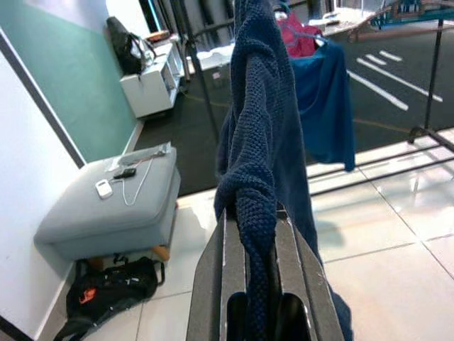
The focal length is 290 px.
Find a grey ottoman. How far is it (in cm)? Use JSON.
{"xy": [107, 209], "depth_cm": 106.8}
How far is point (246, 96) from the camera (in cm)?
10.7
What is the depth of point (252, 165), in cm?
8.6
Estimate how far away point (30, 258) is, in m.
1.044
